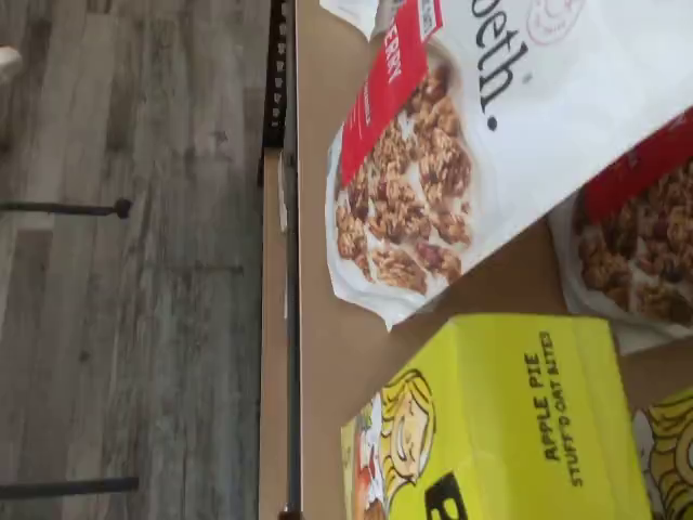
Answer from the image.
<question>More than 4.6 in between the camera and the cranberry bag @ (433, 161)? (yes/no)
If it isn't there, say "missing".</question>
<answer>Yes.</answer>
<question>How far away does the green box @ (520, 423) sit from the point where this was shot? (in inches) Number only. If it isn't there, say "missing".</question>
<answer>6.6</answer>
